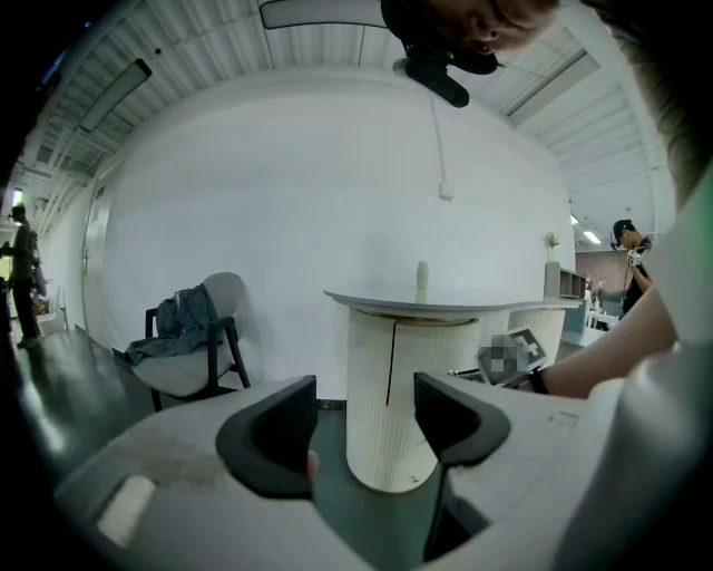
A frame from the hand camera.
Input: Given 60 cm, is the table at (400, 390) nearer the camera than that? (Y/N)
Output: Y
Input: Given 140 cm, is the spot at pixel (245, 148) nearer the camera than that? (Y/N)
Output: Y
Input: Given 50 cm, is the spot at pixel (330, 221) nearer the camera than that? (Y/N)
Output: N
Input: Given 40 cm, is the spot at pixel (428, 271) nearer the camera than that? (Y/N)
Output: N
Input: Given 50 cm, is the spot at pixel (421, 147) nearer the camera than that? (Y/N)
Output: N
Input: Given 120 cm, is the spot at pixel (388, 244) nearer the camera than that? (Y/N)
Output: Y
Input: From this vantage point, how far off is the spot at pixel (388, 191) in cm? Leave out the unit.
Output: 81.7
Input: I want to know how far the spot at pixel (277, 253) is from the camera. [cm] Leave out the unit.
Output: 78.3
